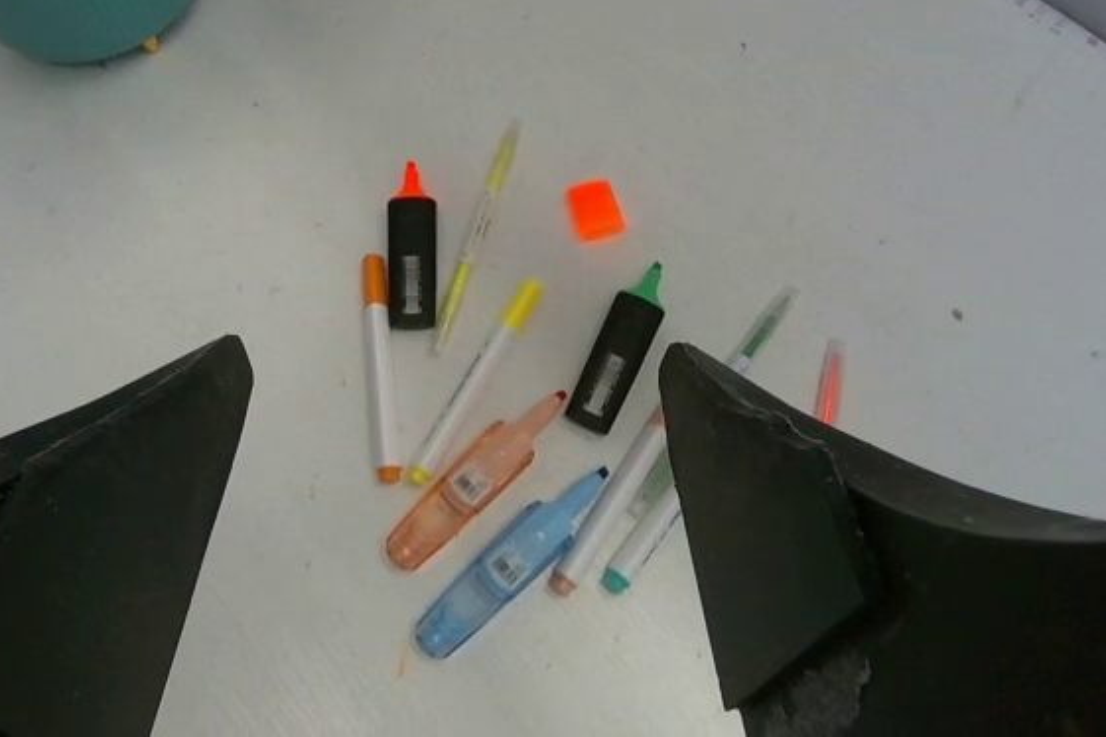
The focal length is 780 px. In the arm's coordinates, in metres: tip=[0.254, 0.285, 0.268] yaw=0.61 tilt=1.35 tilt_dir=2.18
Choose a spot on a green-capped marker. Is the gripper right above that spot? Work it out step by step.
Green-capped marker: pixel (635, 314)
Spot straight below the gripper: (468, 539)
Gap right in the picture ≈ 0.085 m
Gap up in the picture ≈ 0.110 m
Picture right, in the arm's axes = (cos(yaw), sin(yaw)) = (cos(0.61), sin(0.61)) = (0.820, 0.573)
Picture up, in the arm's axes = (-sin(yaw), cos(yaw)) = (-0.573, 0.820)
Move = gap right × picture right + gap up × picture up = 0.085 × (0.820, 0.573) + 0.110 × (-0.573, 0.820) = (0.007, 0.139) m
New position = tip + move = (0.254, 0.285) + (0.007, 0.139) = (0.261, 0.424) m
Distance to move = √(0.007² + 0.139²) = 0.139 m
Lined up (within 0.02 m)? 0.139 ≥ 0.02, so no
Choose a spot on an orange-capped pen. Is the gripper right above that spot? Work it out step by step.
Orange-capped pen: pixel (495, 460)
Spot straight below the gripper: (468, 539)
Gap right in the picture ≈ 0.013 m
Gap up in the picture ≈ 0.035 m
Picture right, in the arm's axes = (cos(yaw), sin(yaw)) = (cos(0.61), sin(0.61)) = (0.820, 0.573)
Picture up, in the arm's axes = (-sin(yaw), cos(yaw)) = (-0.573, 0.820)
Move = gap right × picture right + gap up × picture up = 0.013 × (0.820, 0.573) + 0.035 × (-0.573, 0.820) = (-0.009, 0.036) m
New position = tip + move = (0.254, 0.285) + (-0.009, 0.036) = (0.245, 0.321) m
Distance to move = √((-0.009)² + 0.036²) = 0.037 m
Lined up (within 0.02 m)? 0.037 ≥ 0.02, so no
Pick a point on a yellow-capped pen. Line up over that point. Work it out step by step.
Yellow-capped pen: pixel (527, 298)
Spot straight below the gripper: (468, 539)
Gap right in the picture ≈ 0.030 m
Gap up in the picture ≈ 0.122 m
Picture right, in the arm's axes = (cos(yaw), sin(yaw)) = (cos(0.61), sin(0.61)) = (0.820, 0.573)
Picture up, in the arm's axes = (-sin(yaw), cos(yaw)) = (-0.573, 0.820)
Move = gap right × picture right + gap up × picture up = 0.030 × (0.820, 0.573) + 0.122 × (-0.573, 0.820) = (-0.045, 0.117) m
New position = tip + move = (0.254, 0.285) + (-0.045, 0.117) = (0.209, 0.402) m
Distance to move = √((-0.045)² + 0.117²) = 0.125 m
Lined up to begin with (within 0.02 m)? 0.125 ≥ 0.02, so no
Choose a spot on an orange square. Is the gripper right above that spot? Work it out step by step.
Orange square: pixel (596, 213)
Spot straight below the gripper: (468, 539)
Gap right in the picture ≈ 0.069 m
Gap up in the picture ≈ 0.172 m
Picture right, in the arm's axes = (cos(yaw), sin(yaw)) = (cos(0.61), sin(0.61)) = (0.820, 0.573)
Picture up, in the arm's axes = (-sin(yaw), cos(yaw)) = (-0.573, 0.820)
Move = gap right × picture right + gap up × picture up = 0.069 × (0.820, 0.573) + 0.172 × (-0.573, 0.820) = (-0.042, 0.181) m
New position = tip + move = (0.254, 0.285) + (-0.042, 0.181) = (0.212, 0.466) m
Distance to move = √((-0.042)² + 0.181²) = 0.186 m
Lined up (within 0.02 m)? 0.186 ≥ 0.02, so no
